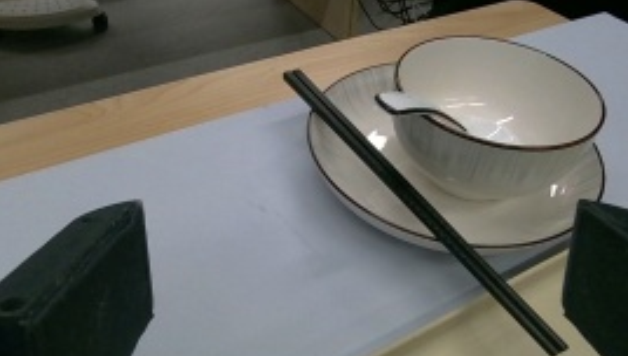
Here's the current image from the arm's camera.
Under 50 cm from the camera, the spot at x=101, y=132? yes
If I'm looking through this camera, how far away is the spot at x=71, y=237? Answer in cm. Looks like 8.0 cm.
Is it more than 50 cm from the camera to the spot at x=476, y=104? no
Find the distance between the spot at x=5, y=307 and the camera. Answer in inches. It's 2.4 in away.
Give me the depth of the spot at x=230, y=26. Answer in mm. Estimated at 1814 mm.
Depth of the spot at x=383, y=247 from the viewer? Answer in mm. I'd estimate 289 mm.
